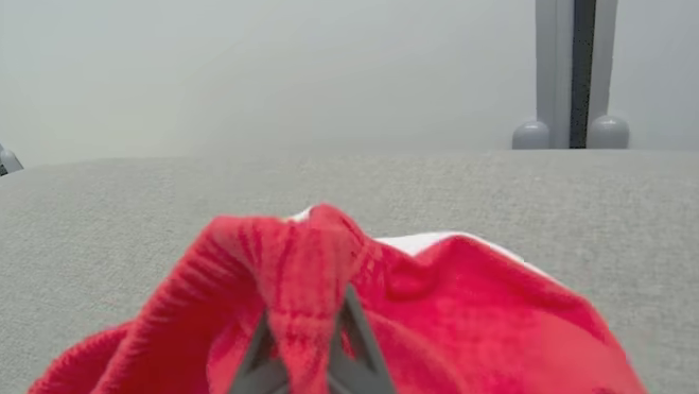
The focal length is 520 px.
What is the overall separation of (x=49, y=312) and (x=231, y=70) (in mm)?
485

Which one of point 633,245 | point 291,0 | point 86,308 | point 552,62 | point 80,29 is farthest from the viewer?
point 80,29

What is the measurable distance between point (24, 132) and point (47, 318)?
83.2 cm

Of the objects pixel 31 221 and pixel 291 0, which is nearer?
pixel 31 221

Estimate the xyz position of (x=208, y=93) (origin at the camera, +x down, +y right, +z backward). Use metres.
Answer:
(-0.144, -0.199, -0.747)

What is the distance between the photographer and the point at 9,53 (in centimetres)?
85.5

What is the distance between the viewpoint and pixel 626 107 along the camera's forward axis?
0.57 m

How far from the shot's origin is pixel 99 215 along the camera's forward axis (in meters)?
0.39

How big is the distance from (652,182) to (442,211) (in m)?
0.11

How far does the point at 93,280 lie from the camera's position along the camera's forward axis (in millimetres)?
300

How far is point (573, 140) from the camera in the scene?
2.006 ft

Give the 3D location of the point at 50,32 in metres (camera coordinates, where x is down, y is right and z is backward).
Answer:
(-0.248, -0.451, -0.793)

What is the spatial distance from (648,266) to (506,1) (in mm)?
401

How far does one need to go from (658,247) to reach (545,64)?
1.256 feet

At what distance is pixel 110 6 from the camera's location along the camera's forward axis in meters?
0.73

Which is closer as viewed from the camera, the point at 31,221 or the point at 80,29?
the point at 31,221

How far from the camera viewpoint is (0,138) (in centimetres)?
99.6

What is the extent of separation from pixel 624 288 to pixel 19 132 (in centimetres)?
106.6

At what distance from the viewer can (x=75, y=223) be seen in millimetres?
381

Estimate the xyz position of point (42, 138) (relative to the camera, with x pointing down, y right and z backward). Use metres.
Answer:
(-0.109, -0.567, -0.951)

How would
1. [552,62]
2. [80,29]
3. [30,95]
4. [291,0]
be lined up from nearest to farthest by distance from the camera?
[552,62] < [291,0] < [80,29] < [30,95]

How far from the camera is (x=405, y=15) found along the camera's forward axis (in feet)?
1.94

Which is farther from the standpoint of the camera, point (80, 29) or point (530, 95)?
point (80, 29)
